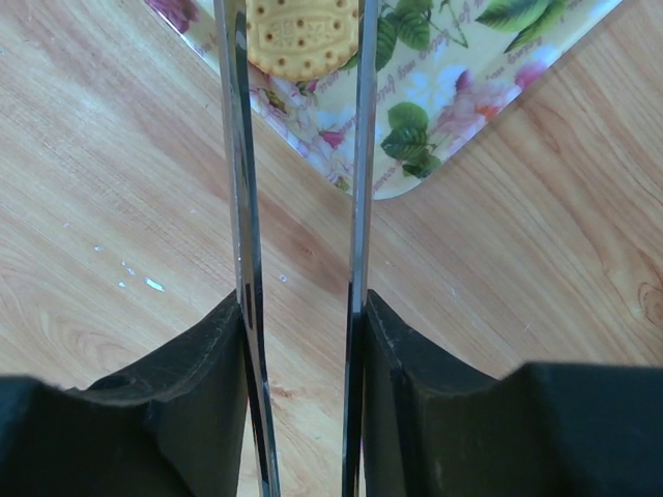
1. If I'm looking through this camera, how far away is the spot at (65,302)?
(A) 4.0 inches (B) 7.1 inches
B
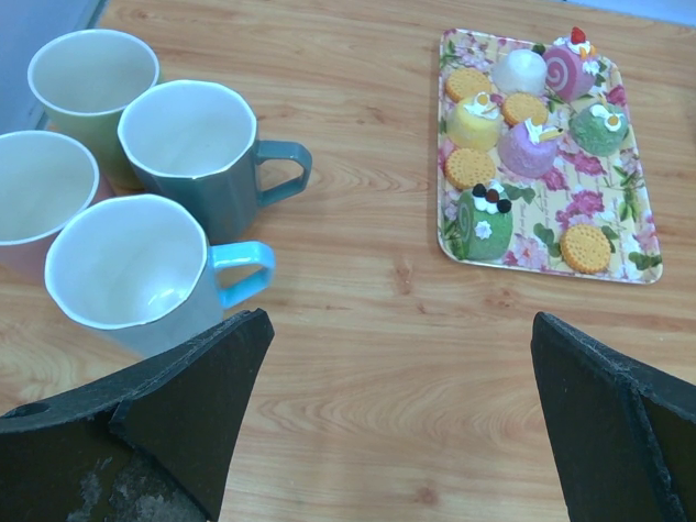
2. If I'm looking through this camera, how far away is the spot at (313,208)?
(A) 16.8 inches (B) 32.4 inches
A
